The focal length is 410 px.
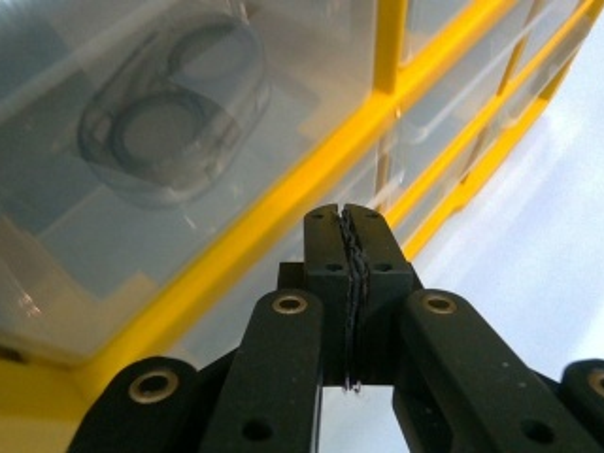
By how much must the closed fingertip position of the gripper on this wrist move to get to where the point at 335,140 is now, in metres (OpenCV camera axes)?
(0.001, -0.034, 0.014)

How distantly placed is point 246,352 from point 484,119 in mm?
230

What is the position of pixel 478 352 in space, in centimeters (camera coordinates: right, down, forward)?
(2.7, 1.9, 6.2)

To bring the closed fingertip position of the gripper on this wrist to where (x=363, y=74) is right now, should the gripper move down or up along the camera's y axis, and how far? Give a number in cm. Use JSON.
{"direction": "up", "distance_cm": 5.5}

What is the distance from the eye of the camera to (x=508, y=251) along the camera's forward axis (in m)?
0.33

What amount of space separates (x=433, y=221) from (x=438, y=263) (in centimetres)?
3.6

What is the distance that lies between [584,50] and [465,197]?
0.806 ft

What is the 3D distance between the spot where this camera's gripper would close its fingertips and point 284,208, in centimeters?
2.0

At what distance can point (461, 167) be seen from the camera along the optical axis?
26.4cm

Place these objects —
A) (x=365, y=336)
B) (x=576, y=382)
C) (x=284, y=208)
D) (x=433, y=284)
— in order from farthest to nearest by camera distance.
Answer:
1. (x=433, y=284)
2. (x=284, y=208)
3. (x=365, y=336)
4. (x=576, y=382)

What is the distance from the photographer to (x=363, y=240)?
9.3cm

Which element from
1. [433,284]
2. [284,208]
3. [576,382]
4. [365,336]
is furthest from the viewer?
[433,284]

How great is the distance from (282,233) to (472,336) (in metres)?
0.06

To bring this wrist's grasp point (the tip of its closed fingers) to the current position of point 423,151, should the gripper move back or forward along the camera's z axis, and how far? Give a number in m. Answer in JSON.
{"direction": "forward", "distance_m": 0.084}

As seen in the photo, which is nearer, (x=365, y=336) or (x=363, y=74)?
(x=365, y=336)

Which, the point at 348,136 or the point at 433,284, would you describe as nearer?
the point at 348,136

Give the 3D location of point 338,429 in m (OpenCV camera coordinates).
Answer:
(0.025, 0.139, 0.280)

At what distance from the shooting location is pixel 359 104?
13.1cm

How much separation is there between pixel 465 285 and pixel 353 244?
0.26 metres

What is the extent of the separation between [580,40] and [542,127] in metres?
0.10

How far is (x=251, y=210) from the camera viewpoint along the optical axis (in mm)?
119

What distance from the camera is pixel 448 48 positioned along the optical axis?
0.14 metres

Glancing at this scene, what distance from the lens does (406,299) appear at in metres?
0.08

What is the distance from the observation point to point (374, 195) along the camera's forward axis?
17.6 centimetres

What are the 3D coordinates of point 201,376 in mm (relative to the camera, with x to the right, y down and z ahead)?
(-15, 23, 62)

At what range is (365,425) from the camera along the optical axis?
27.9 centimetres

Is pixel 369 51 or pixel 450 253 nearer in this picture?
pixel 369 51
